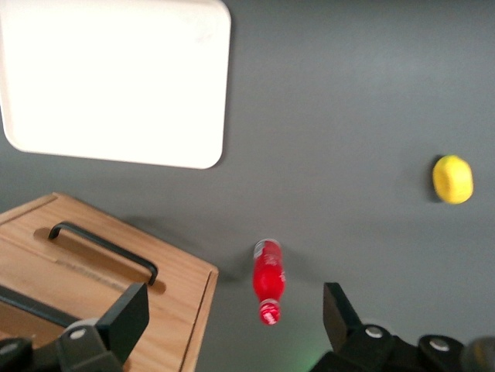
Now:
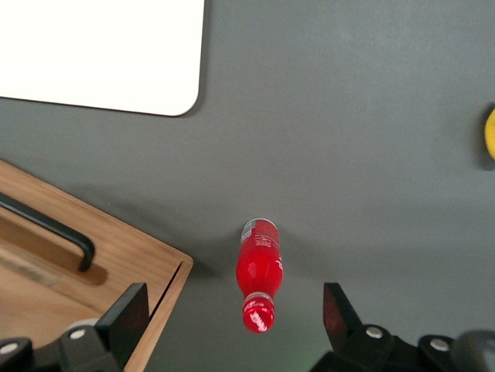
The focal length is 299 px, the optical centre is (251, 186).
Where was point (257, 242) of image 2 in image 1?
[266, 261]
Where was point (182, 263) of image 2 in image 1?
[211, 272]
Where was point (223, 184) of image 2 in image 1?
[240, 215]
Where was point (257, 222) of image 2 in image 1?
[265, 242]
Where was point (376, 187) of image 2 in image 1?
[353, 215]
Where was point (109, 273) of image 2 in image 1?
[166, 285]
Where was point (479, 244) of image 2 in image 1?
[432, 255]
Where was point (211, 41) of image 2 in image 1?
[230, 114]
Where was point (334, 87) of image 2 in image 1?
[321, 145]
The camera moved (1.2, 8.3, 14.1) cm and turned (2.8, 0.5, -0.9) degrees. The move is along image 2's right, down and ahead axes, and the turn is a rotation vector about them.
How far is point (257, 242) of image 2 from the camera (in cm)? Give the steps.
In image 1: (266, 261)
Lens distortion: small
Without the rotation = (266, 261) rotated by (-2.8, -0.5, 0.9) degrees = (262, 277)
Parallax in y = 277 - 242 = 35 px
Pixels from centre = 277 - 186 = 91 px
Depth = (focal length · move down - pixels from centre · move ahead) / parallax = (299 · 8.3 - 91 · 14.1) / 35 = (2481.7 - 1283.1) / 35 = 1198.6 / 35 = 34.2 cm
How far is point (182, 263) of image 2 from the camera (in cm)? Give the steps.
In image 1: (211, 272)
Lens distortion: small
Without the rotation = (211, 272) rotated by (-2.8, -0.5, 0.9) degrees = (206, 288)
Parallax in y = 288 - 263 = 25 px
Pixels from centre = 288 - 186 = 102 px
Depth = (focal length · move down - pixels from centre · move ahead) / parallax = (299 · 8.3 - 102 · 14.1) / 25 = (2481.7 - 1438.2) / 25 = 1043.5 / 25 = 41.7 cm
